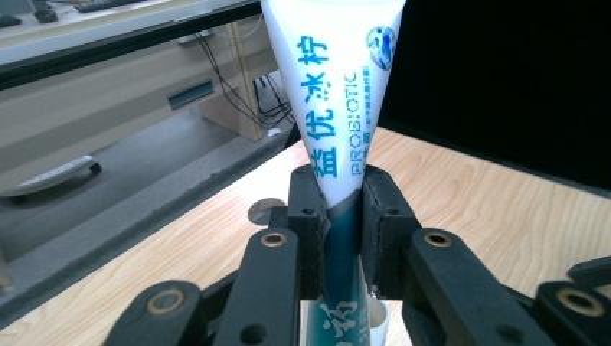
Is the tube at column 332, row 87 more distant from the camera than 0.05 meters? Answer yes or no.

yes

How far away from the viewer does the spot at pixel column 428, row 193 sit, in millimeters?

It's roughly 385 millimeters from the lens.

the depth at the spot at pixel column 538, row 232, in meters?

I'd estimate 0.321 meters.

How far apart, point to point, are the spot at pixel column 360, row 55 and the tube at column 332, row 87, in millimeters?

Straight line: 11 millimeters.

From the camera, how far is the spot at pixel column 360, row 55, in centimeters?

I'd say 7.9 centimeters.

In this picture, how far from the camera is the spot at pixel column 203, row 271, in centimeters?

Depth: 33.1 centimeters.

